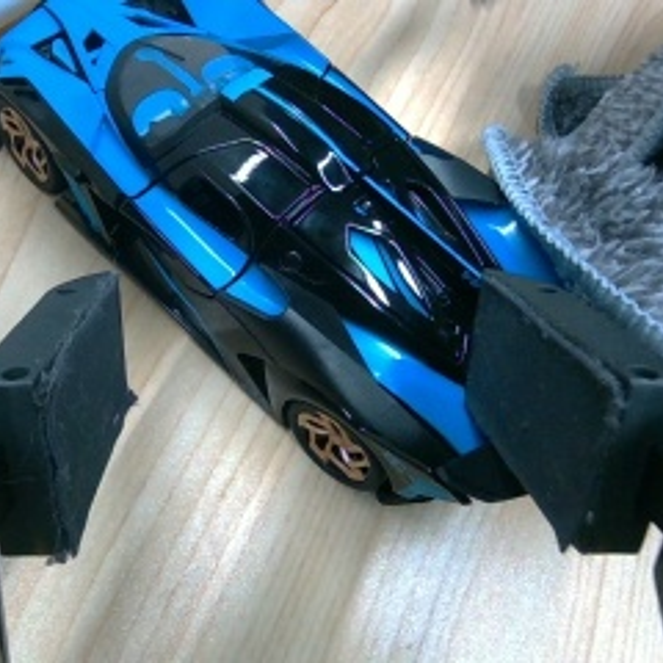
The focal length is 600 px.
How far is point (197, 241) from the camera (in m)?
0.106
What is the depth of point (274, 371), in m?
0.104
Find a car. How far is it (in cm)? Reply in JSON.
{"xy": [308, 230], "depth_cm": 10.4}
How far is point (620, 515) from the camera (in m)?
0.072
